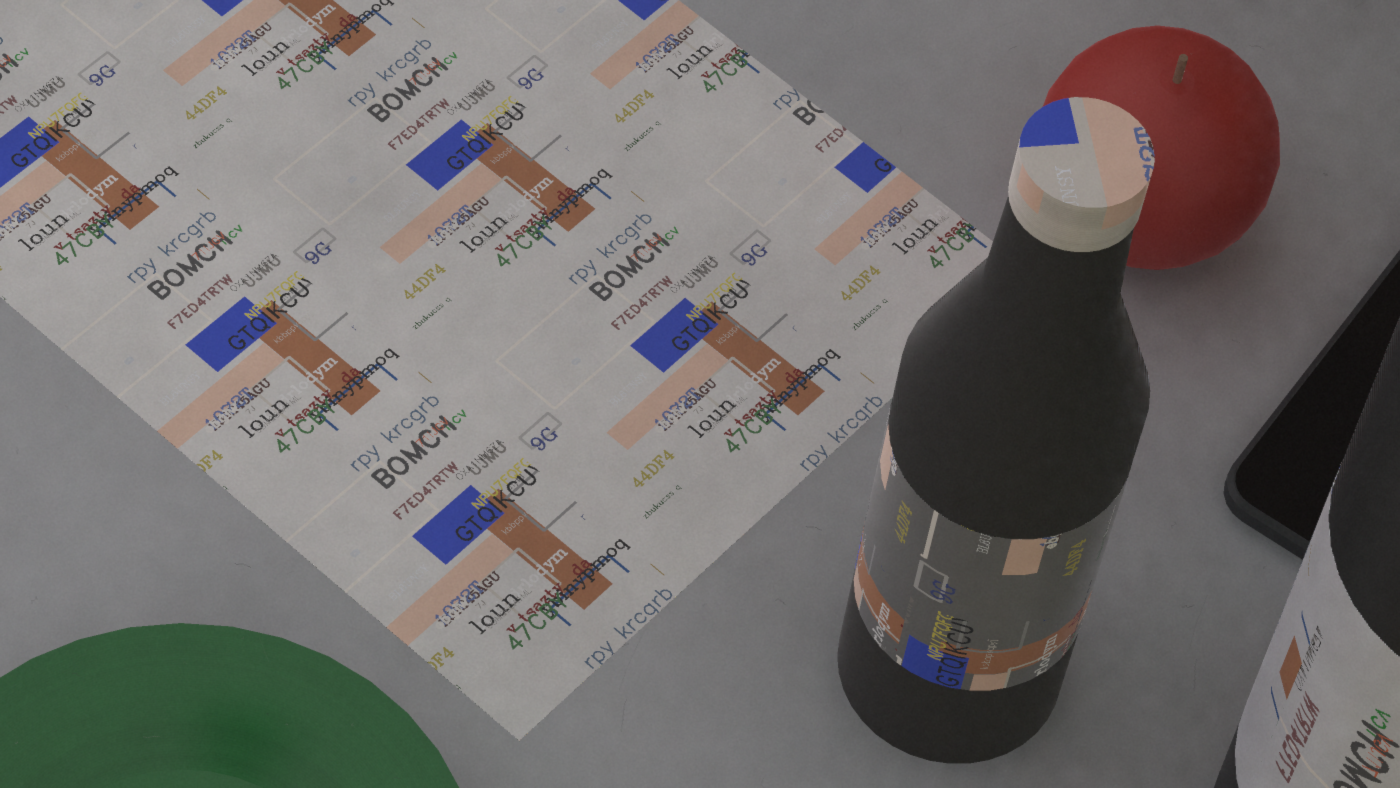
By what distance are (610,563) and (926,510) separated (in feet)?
0.460

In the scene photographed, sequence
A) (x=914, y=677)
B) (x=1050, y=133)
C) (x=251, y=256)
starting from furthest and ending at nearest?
(x=251, y=256), (x=914, y=677), (x=1050, y=133)

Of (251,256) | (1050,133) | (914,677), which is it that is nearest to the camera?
(1050,133)

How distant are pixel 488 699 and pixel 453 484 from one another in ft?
0.217

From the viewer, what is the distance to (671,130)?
3.968ft

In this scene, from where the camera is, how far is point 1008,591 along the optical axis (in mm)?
1031

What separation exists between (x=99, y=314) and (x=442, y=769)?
0.585ft

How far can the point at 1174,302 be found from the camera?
3.909 feet

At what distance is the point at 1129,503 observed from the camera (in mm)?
1154

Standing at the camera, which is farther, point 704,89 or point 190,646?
point 704,89

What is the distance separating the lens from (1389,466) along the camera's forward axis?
0.922 m

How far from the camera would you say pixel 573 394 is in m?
1.158

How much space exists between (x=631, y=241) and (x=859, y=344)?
71 mm

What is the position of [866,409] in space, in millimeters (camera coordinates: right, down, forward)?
(46, 4, 1163)

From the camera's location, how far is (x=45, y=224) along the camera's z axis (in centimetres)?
117.4

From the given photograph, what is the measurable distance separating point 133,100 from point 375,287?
0.305ft

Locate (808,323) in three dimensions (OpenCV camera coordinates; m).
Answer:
(0.030, -0.020, 1.177)

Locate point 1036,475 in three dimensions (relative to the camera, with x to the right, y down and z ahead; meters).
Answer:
(0.079, 0.019, 0.988)

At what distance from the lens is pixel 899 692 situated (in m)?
1.085

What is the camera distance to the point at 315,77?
3.967 ft

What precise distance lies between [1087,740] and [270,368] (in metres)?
0.244

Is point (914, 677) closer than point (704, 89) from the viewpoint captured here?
Yes
